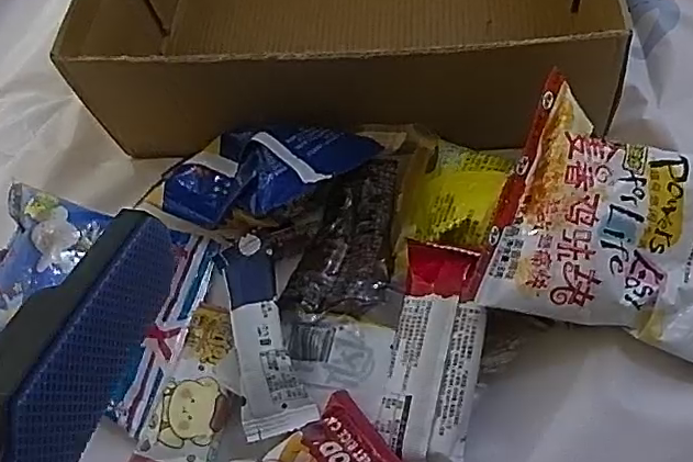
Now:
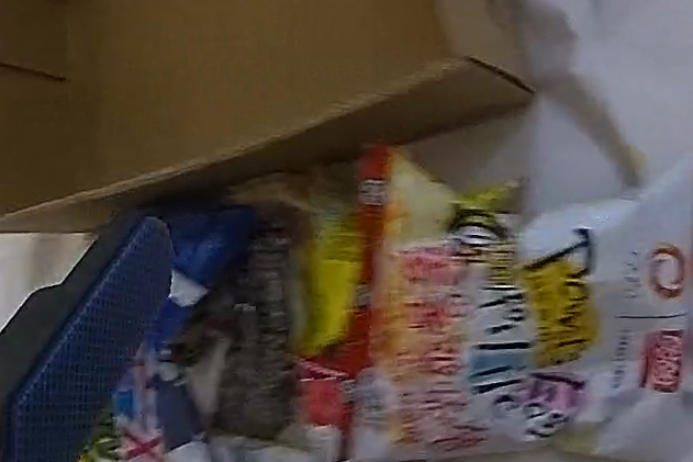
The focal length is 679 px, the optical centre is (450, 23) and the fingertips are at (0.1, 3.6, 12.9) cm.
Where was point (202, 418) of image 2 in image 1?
[276, 290]
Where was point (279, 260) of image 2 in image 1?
[393, 180]
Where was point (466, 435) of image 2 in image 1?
[581, 286]
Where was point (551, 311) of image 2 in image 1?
[659, 199]
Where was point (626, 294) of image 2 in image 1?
out of view
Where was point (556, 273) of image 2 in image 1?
[666, 173]
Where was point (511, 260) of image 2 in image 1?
[641, 155]
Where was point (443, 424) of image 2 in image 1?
[569, 270]
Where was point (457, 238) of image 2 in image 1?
[601, 139]
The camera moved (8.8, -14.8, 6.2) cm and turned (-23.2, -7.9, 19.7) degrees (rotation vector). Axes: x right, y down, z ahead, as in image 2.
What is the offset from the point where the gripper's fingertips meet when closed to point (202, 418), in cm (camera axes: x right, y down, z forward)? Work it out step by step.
Same point in image 1: (276, 290)
Lens distortion: too large to triangulate
Estimated depth ≈ 23.4 cm
Right of the camera ≈ -10.3 cm
Down from the camera ≈ 16.5 cm
Offset = (right, down, depth) − fingertips = (-10.3, 16.5, 23.4) − (0.1, 3.6, 12.9) = (-10.4, 12.9, 10.5) cm
Would the fingertips close on that exact spot? no
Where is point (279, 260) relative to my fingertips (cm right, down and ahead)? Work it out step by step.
Same point in image 1: (393, 180)
Lens distortion: significant, but it mostly cancels in the depth
With the camera's turn undone = (393, 180) rotated by (23.2, 7.9, -19.7) degrees = (495, -100)
Shift in y = -100 − 260 = -360 px
Pixels from centre = -100 − 23 = -123 px
Depth = (focal length × move down − pixels from centre × move ahead) ÷ shift = (679 × (-14.8) − (-123) × 6.2) ÷ (-360) = (-10049.2 − (-762.6)) ÷ (-360) = -9286.6 ÷ (-360) = 25.8 cm
Right of the camera ≈ -6.9 cm
Down from the camera ≈ 9.6 cm
Offset = (right, down, depth) − fingertips = (-6.9, 9.6, 25.8) − (0.1, 3.6, 12.9) = (-7.0, 6.0, 12.9) cm
Would the fingertips close on that exact spot? no
